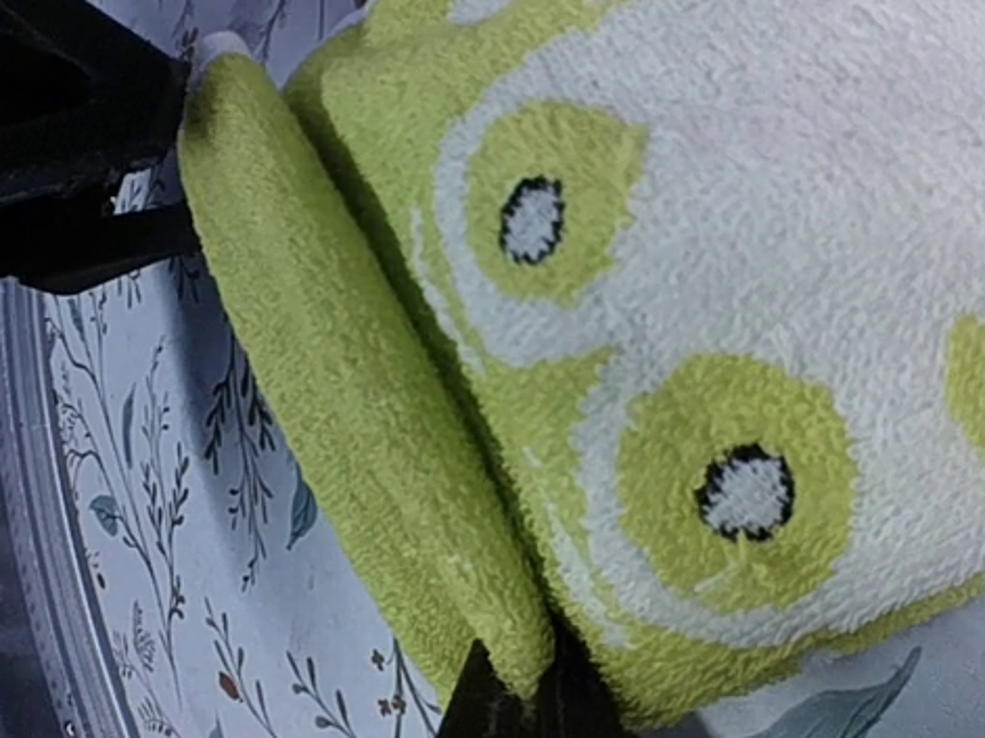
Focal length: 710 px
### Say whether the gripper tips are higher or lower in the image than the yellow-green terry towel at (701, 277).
Lower.

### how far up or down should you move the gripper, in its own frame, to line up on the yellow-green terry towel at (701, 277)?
Up by 58 mm.

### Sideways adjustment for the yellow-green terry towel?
Right by 17 mm.

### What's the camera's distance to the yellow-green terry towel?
72 mm.

